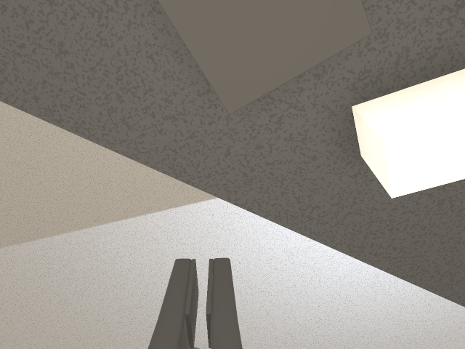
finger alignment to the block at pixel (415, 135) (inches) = 6 right, then 0 up
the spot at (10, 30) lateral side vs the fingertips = left
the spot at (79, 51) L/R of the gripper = left
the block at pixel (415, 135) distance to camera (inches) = 9
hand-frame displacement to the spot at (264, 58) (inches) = 1 right, then 2 up, then 6 forward
